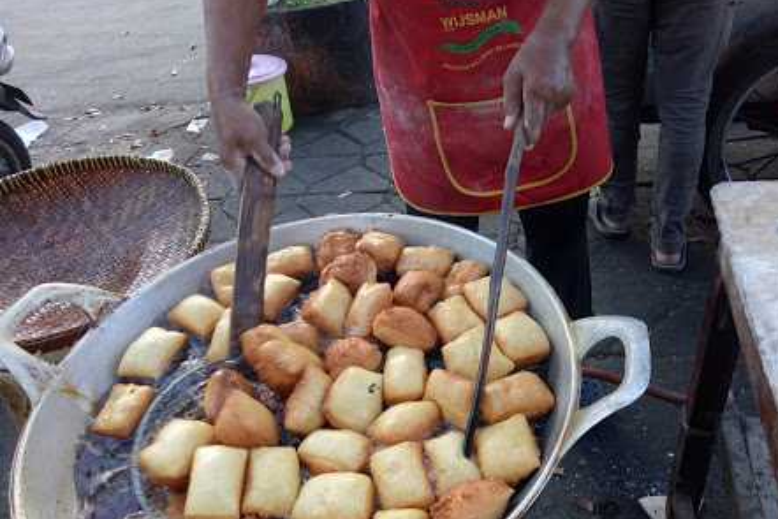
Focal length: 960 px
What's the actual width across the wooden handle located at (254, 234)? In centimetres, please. 3.2 centimetres
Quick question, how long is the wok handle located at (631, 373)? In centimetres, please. 14.3 centimetres
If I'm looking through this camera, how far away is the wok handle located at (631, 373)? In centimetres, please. 92.2 centimetres
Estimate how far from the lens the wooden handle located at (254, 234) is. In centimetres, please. 101.7 centimetres
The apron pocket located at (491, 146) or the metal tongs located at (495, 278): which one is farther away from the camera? The apron pocket
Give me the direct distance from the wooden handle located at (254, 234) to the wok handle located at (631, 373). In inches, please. 16.4 inches
